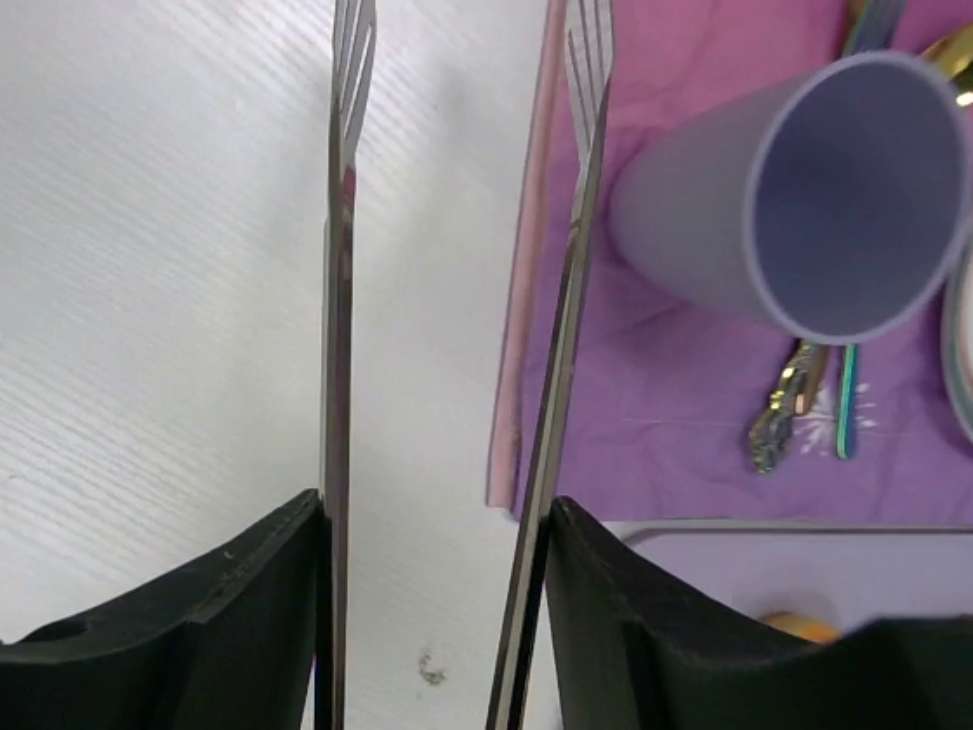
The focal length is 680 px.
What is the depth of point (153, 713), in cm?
6.9
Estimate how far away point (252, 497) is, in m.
0.28
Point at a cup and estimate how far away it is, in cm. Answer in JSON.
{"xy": [805, 207], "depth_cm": 24.4}
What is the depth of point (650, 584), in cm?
9.2
